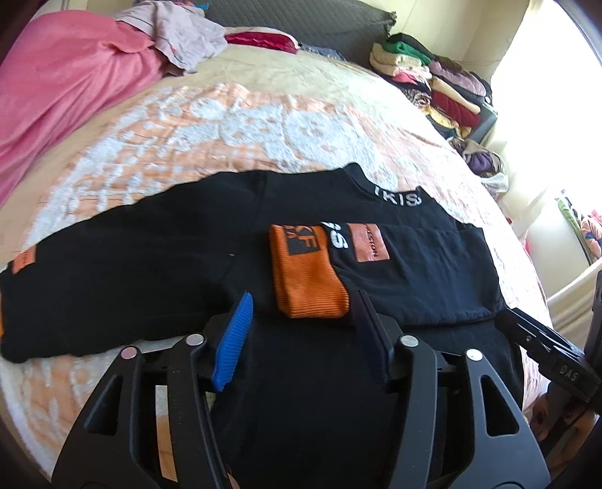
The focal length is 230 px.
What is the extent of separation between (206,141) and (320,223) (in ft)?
0.681

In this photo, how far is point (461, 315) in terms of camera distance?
215mm

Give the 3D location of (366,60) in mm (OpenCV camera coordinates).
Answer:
(545, -1474, 1425)

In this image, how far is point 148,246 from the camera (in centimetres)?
16.3

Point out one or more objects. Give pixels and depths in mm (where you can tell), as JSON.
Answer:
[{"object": "pale garment", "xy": [180, 34]}, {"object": "orange cuff", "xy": [307, 278], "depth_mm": 187}, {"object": "pink blanket", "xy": [63, 90]}]

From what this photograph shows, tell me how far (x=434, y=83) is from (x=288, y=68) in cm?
118.1

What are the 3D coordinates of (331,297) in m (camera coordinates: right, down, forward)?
(0.024, 0.044, 0.173)

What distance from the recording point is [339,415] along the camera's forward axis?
0.127 meters

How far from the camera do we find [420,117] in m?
0.798

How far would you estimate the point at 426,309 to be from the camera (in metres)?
0.204

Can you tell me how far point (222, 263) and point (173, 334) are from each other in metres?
0.067

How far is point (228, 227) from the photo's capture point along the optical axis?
0.636ft

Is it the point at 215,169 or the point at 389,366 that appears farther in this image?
the point at 215,169

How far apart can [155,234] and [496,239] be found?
593 millimetres

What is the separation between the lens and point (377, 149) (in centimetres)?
41.5

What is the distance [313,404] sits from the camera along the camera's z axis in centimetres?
12.9

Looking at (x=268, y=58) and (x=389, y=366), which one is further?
(x=268, y=58)
